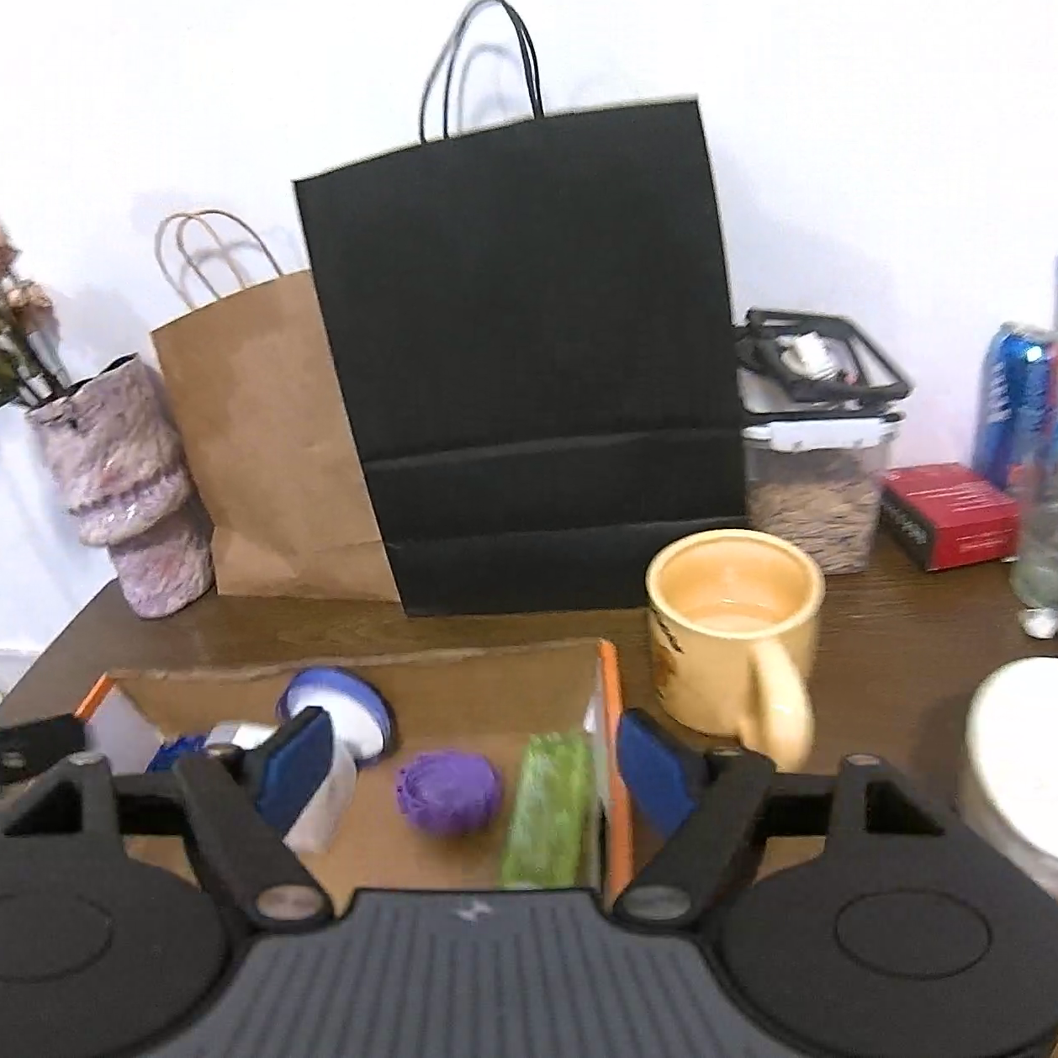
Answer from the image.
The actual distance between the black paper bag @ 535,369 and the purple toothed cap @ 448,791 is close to 0.243 metres.
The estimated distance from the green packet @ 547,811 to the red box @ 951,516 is 0.355 metres.
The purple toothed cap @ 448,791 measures 0.055 metres across.
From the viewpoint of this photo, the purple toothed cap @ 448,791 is 0.302 metres away.
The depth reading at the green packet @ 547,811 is 0.273 metres.
